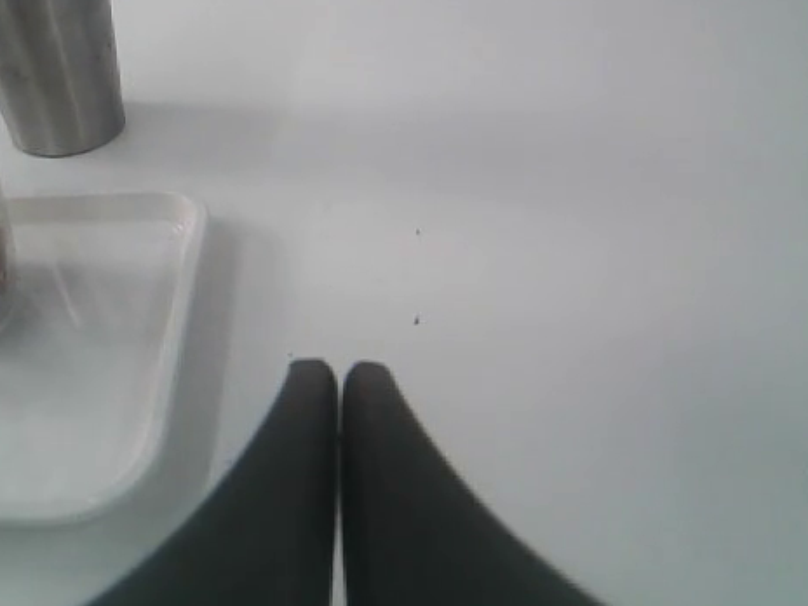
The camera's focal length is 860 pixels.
Estimate the left/right move needed to align the gripper with the tray @ (37, 429). [centimetres]
=> left: 11 cm
If the gripper moves 30 cm in the direction it points, is it still short of the tray @ (37, 429), or not? True or false?
=> false
